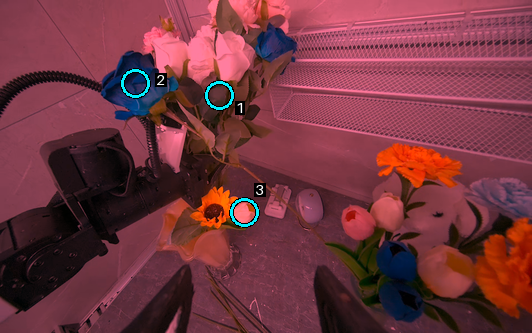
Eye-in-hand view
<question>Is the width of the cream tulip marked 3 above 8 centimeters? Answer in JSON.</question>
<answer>{"answer": false}</answer>
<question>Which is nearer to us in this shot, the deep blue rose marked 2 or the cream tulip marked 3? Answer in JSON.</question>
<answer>{"answer": "deep blue rose"}</answer>
